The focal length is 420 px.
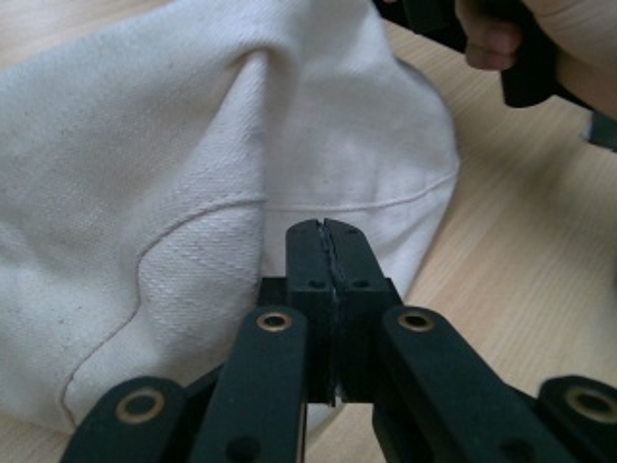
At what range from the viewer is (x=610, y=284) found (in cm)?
21.4

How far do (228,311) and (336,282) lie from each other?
0.090 ft

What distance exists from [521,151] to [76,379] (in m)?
0.275

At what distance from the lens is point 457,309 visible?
0.193 m

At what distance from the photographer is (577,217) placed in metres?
0.242

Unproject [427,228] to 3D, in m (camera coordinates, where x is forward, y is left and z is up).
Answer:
(0.213, -0.059, 0.001)

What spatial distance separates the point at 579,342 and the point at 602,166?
0.454 feet

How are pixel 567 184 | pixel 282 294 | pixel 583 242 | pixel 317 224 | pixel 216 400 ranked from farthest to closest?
pixel 567 184 → pixel 583 242 → pixel 317 224 → pixel 282 294 → pixel 216 400

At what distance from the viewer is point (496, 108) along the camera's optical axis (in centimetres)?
30.3

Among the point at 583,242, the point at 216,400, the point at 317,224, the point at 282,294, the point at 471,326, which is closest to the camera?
the point at 216,400

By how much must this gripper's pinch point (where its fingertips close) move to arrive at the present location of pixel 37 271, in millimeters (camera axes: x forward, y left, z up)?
(10, 86, -6)

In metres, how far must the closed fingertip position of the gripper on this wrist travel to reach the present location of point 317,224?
0.008

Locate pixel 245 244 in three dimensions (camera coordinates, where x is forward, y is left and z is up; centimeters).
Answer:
(9.4, 1.4, -0.3)

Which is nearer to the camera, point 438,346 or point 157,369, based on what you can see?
point 438,346

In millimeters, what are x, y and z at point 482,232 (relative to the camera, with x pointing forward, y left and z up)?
(225, -90, 0)

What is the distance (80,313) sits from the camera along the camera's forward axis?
0.120 meters

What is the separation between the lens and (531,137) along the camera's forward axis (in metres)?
0.285

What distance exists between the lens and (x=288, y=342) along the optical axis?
0.067 m

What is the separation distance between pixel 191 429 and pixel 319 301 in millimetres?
31

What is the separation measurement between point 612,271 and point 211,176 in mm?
218

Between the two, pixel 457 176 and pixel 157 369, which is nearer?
pixel 157 369

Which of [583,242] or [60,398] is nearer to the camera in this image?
[60,398]

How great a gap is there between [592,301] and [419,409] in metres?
0.189

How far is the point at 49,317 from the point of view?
11.8 centimetres

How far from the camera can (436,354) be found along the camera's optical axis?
0.065 meters

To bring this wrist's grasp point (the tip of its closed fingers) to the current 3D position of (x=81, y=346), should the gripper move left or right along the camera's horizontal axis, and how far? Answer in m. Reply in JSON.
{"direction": "left", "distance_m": 0.059}

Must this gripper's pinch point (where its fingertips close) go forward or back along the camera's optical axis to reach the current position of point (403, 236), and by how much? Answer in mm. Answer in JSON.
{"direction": "forward", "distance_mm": 94}
